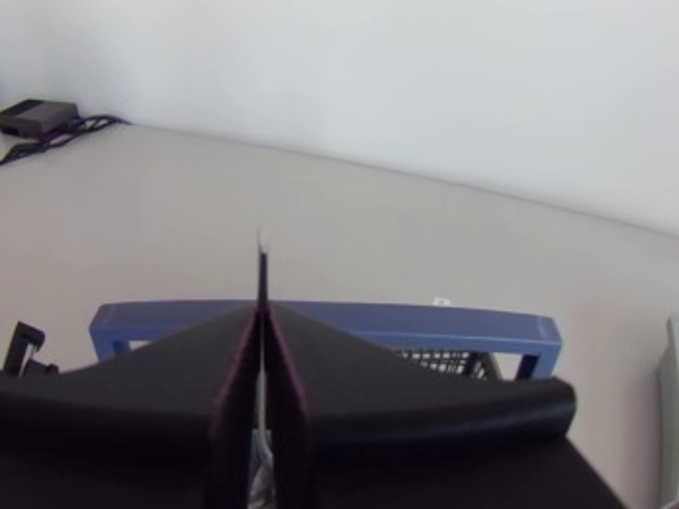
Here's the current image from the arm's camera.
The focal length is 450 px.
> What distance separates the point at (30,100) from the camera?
915 millimeters.
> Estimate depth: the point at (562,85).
548 millimeters.
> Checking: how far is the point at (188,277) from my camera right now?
505 millimeters.
